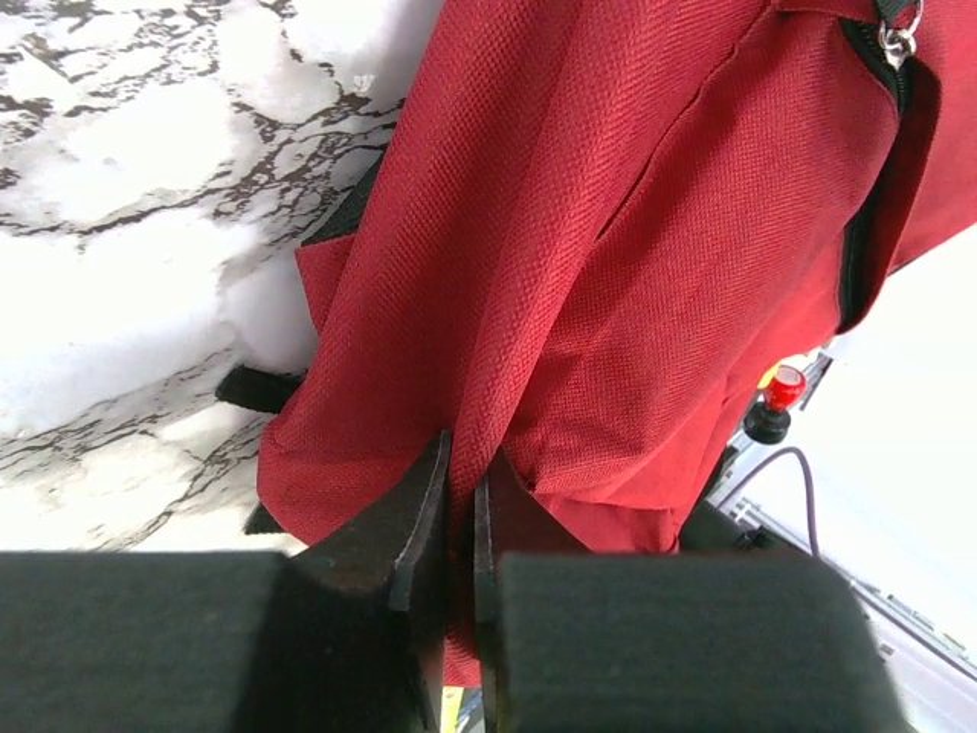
lateral gap from the jaws to the zipper	105 millimetres to the right
gripper approach distance the zipper	77 millimetres
